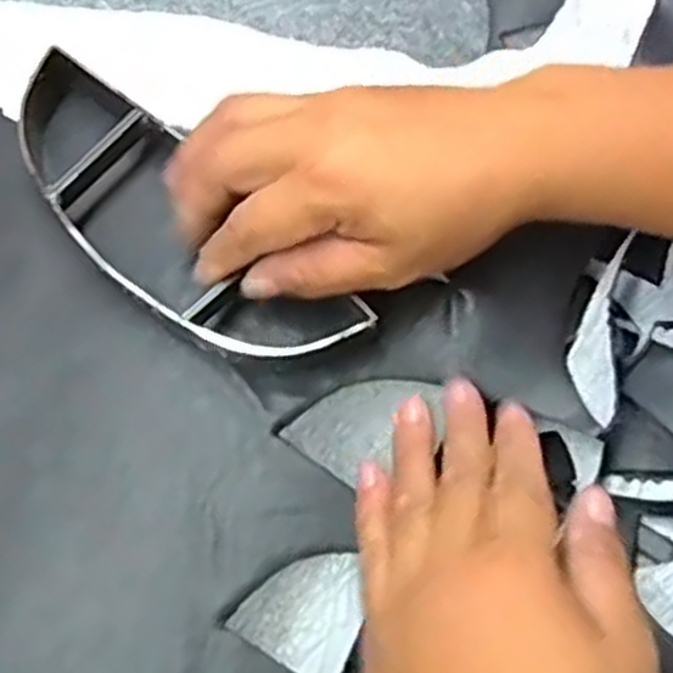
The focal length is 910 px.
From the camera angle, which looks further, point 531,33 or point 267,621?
point 531,33

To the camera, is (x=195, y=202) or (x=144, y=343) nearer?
(x=195, y=202)

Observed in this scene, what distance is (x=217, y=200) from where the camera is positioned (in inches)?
13.57

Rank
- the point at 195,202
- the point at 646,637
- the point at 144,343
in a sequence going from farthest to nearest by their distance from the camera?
the point at 144,343 → the point at 195,202 → the point at 646,637

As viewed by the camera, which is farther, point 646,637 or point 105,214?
point 105,214

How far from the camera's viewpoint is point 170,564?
36.5cm

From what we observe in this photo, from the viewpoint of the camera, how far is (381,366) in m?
0.384

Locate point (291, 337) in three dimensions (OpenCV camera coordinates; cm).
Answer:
(-1.9, 0.0, 38.6)

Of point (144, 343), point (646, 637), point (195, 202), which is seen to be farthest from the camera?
point (144, 343)

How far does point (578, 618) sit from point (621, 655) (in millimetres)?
16

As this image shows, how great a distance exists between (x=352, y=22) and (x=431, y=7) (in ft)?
0.131

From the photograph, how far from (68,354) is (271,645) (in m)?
0.142

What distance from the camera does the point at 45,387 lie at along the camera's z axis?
15.03 inches

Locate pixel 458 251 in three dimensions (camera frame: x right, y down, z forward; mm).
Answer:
(43, -31, 325)

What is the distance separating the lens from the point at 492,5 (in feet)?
1.412

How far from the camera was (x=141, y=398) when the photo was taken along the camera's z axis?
38.0 cm

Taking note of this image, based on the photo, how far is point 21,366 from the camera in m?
0.383

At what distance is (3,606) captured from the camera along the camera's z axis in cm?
36.2

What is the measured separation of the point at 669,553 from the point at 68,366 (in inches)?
10.16

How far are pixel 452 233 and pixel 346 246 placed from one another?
4.0cm

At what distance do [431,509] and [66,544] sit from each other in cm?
14.6

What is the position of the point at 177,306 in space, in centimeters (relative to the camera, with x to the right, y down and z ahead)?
(-6.9, -1.4, 39.1)

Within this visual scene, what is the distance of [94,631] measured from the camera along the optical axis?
362 millimetres
